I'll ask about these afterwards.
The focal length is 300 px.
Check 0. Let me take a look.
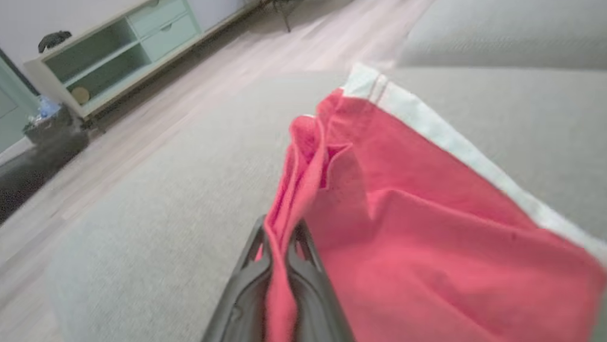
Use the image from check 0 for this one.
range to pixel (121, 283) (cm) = 26
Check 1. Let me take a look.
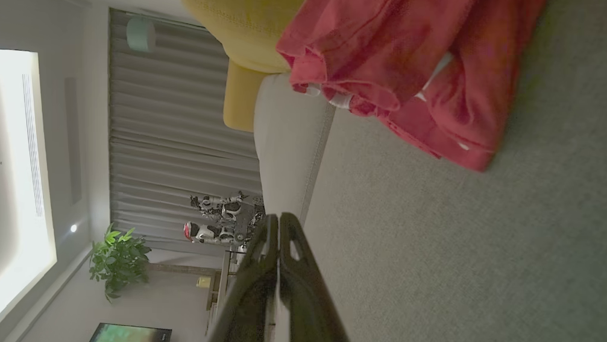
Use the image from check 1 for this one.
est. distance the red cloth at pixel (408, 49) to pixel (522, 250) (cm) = 11
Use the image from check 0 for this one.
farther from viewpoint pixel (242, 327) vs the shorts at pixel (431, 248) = shorts at pixel (431, 248)
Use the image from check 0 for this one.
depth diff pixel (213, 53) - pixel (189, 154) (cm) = 188
